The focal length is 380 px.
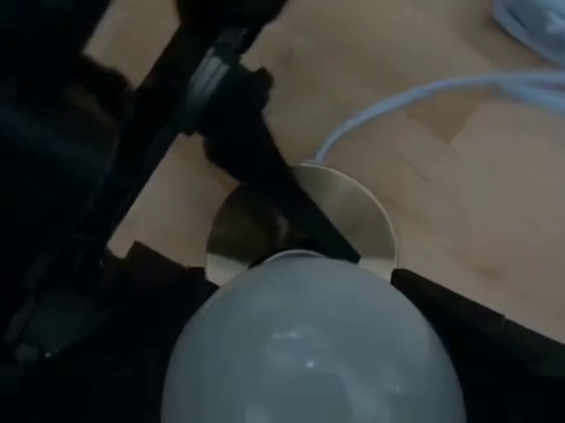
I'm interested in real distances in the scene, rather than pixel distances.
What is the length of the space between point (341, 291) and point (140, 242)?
164 mm

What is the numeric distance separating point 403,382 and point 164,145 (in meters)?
0.087

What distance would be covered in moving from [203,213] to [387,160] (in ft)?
0.331

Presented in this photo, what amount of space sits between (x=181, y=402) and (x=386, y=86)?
0.565 feet

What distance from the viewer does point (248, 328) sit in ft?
0.225

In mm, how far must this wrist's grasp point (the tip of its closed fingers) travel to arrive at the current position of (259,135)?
44

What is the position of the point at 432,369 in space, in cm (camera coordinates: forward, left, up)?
(7.0, -2.7, -2.9)

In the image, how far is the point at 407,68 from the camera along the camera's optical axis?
0.191 meters

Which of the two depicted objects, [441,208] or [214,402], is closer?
[214,402]

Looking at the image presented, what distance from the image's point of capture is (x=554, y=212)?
0.640 feet

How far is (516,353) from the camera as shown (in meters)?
0.062

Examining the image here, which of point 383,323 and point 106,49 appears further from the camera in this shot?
point 106,49

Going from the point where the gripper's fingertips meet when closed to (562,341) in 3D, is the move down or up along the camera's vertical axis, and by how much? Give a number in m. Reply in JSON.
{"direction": "down", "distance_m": 0.048}

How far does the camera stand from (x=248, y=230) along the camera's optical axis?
0.202m

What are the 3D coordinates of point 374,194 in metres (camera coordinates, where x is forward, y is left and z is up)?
(0.200, -0.047, 0.009)

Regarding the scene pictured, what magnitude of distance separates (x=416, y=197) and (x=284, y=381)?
15.4 cm

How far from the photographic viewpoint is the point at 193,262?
0.211m

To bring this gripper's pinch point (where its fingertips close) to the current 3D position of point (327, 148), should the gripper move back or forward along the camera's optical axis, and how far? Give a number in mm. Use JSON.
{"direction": "forward", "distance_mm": 89}

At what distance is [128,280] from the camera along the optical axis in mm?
139

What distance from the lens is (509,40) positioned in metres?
0.186

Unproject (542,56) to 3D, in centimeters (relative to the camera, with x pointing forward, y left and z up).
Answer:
(18.7, -12.3, 7.4)

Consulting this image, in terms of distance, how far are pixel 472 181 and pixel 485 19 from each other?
0.077 metres

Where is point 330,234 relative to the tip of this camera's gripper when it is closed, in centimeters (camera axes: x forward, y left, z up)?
(4.7, -1.3, 1.0)

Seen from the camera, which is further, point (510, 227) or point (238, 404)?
point (510, 227)

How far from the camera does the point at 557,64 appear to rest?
0.613 feet
